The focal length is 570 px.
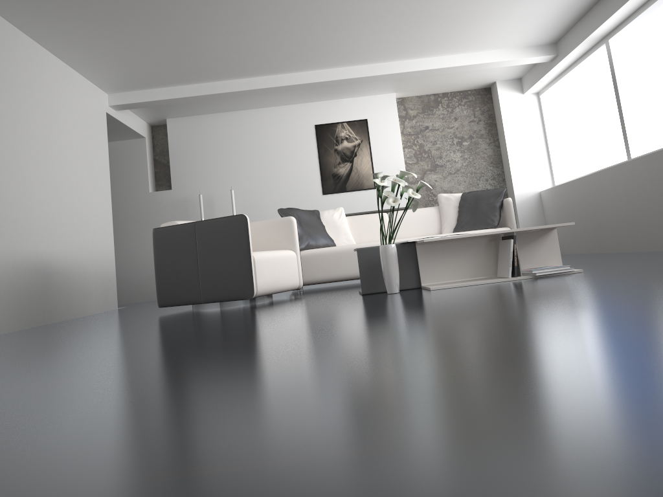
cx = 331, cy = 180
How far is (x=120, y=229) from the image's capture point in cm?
785

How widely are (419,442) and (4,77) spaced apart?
4.83m

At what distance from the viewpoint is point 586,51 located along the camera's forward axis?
21.2 feet

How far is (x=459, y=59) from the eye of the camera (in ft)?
22.2

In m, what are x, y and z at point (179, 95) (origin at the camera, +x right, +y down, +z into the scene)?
(-1.80, -1.00, 6.74)

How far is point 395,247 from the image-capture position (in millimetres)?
3674

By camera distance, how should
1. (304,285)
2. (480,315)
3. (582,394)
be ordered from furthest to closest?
1. (304,285)
2. (480,315)
3. (582,394)

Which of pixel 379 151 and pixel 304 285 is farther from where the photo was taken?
pixel 379 151

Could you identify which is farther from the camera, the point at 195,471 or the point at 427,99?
the point at 427,99

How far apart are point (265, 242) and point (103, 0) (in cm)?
235

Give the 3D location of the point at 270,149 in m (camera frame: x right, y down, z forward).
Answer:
(-0.85, -0.43, 7.99)

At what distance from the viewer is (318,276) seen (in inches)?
209

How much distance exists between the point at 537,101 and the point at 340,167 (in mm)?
2938

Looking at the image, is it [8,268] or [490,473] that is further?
[8,268]

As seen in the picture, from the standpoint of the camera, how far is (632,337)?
1277 mm

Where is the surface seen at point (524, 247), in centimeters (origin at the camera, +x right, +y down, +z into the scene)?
(130, 46, 385)

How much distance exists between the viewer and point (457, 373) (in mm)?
1122

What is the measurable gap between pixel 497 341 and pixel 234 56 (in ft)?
16.8

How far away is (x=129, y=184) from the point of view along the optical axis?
26.0 ft

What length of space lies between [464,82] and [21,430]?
7.55 metres

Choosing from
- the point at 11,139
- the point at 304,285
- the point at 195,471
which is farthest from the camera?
the point at 304,285

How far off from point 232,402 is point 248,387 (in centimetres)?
13

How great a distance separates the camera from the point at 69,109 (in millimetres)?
5678
